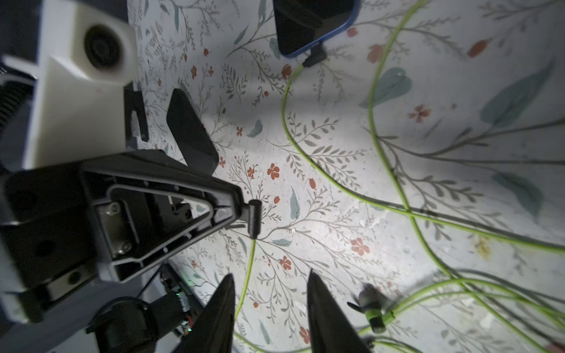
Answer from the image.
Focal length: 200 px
- left-right and up-down from the gripper's centerline to the blue-edged phone: right by 27 millimetres, up by 119 millimetres
